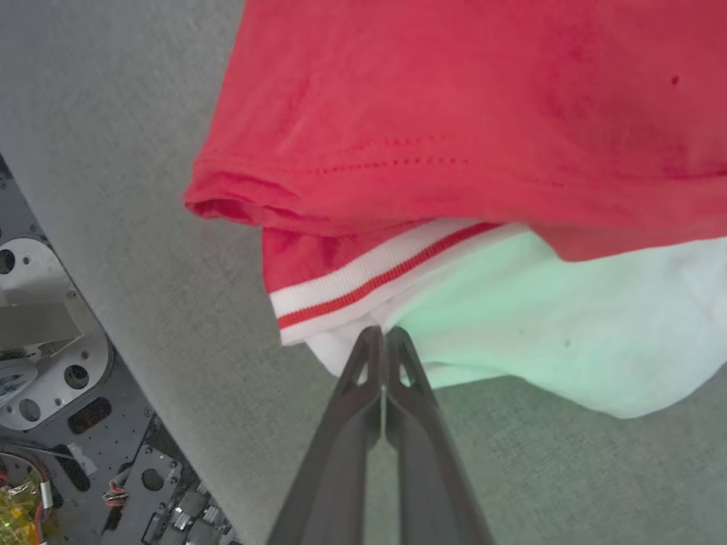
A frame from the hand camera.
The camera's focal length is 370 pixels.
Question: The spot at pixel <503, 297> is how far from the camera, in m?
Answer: 0.125m

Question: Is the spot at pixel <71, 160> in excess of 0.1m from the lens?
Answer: yes

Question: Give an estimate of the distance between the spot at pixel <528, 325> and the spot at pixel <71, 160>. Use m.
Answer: 0.209m

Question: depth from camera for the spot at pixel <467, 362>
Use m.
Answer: 0.128m

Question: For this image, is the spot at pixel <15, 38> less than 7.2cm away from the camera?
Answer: no

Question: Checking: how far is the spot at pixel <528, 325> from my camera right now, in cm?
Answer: 12.7cm

